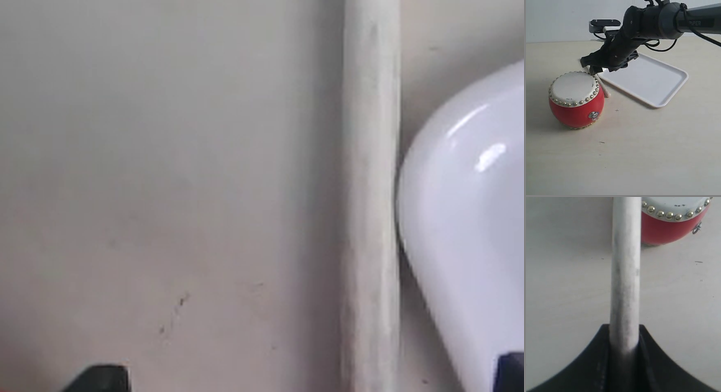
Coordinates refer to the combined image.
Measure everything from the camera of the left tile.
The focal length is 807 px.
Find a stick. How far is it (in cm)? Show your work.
Pixel: (370, 245)
Edges: (345, 226), (395, 226)
Span in the image = 395 - 345 = 50 px
Actual span ≈ 1.1 cm
Depth = focal length * actual span / span in the image = 807 * 1.1 / 50 = 17.8 cm
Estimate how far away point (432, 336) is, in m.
0.186
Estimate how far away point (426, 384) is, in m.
0.184
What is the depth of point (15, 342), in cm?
21.2
